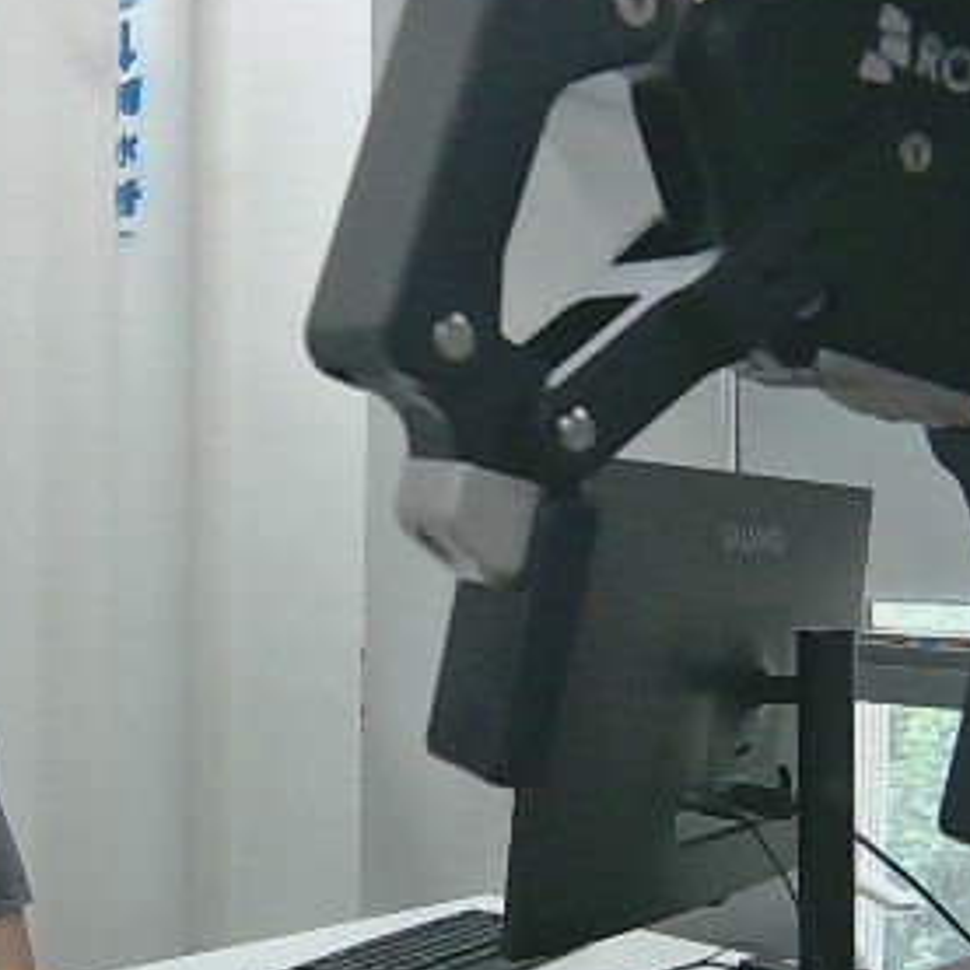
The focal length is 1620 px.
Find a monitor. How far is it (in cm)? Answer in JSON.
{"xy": [621, 688], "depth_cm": 106.9}
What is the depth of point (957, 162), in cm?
24.0
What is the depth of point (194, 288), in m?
2.52
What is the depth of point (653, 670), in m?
1.10
